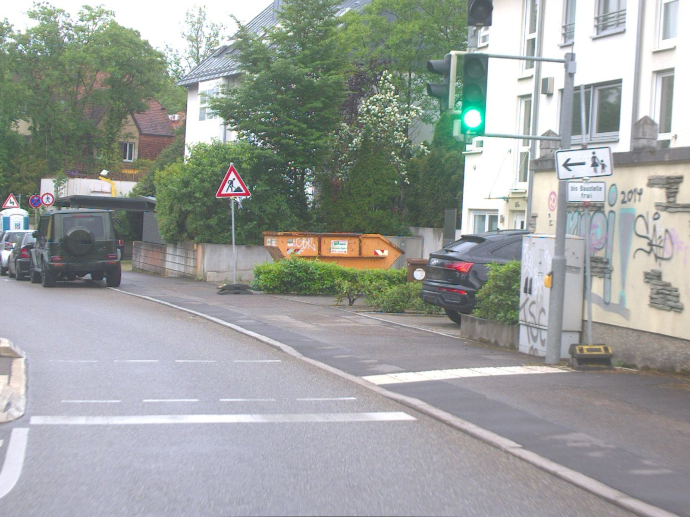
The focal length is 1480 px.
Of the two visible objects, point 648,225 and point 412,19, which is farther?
point 412,19

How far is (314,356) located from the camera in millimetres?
18403

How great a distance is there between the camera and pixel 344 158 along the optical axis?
44.2m

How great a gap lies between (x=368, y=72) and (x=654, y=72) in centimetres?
2224

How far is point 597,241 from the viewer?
670 inches

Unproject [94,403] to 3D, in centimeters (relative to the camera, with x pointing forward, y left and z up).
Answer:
(1312, 223, -128)

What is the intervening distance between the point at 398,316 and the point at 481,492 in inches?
676

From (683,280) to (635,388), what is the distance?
5.07 ft

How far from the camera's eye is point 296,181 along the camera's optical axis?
4309 centimetres

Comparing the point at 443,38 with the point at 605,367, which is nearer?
the point at 605,367

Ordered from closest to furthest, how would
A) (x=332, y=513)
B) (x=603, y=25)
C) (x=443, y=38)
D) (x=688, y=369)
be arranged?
(x=332, y=513), (x=688, y=369), (x=603, y=25), (x=443, y=38)

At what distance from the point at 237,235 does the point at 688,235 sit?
27360mm

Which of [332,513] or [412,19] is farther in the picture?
[412,19]

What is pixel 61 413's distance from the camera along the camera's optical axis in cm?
1245

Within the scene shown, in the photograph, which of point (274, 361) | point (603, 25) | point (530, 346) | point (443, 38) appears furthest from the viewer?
point (443, 38)

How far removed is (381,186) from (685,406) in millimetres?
30710

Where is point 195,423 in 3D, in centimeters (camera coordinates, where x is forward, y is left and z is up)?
(1207, 122, -134)

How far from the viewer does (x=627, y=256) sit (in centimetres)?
1614

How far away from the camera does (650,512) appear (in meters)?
8.20

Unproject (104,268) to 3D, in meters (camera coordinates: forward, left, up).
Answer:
(37.86, 6.18, -0.26)

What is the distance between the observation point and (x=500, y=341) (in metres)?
20.3

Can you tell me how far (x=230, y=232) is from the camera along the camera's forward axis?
41321 millimetres

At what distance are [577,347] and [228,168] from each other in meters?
24.2
